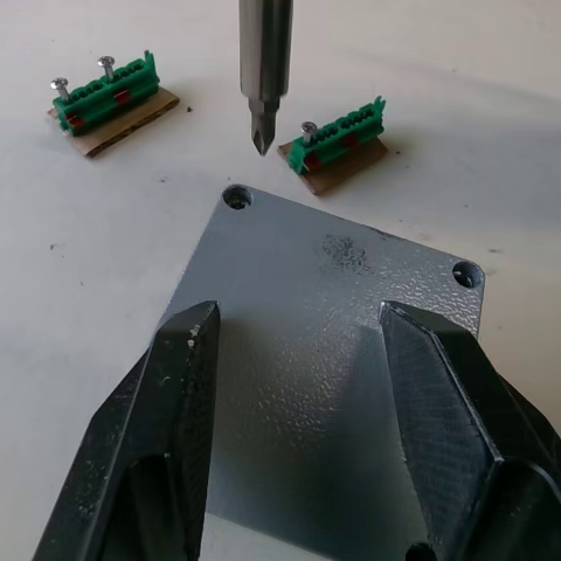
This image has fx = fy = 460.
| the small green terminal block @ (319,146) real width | 13 millimeters |
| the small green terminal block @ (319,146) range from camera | 185 millimeters |
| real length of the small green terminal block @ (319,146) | 46 millimeters |
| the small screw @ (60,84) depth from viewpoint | 176 millimeters |
